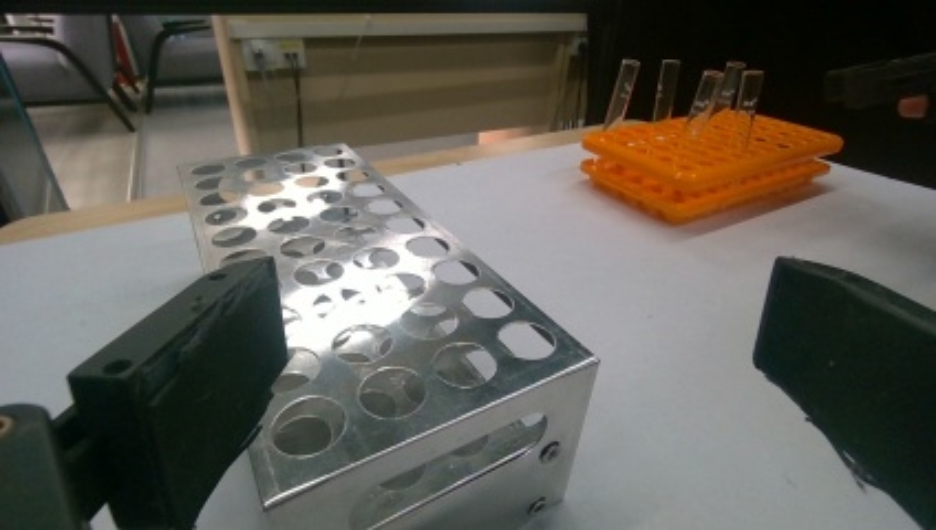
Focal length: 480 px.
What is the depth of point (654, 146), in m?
0.434
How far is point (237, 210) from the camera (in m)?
0.231
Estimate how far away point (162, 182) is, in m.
2.186
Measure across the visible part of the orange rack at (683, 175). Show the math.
True span ≈ 24.5 cm
Edge pixels: (595, 182), (839, 147)
Span in the image = √((839 - 595)² + (182 - 147)²) = 246 px
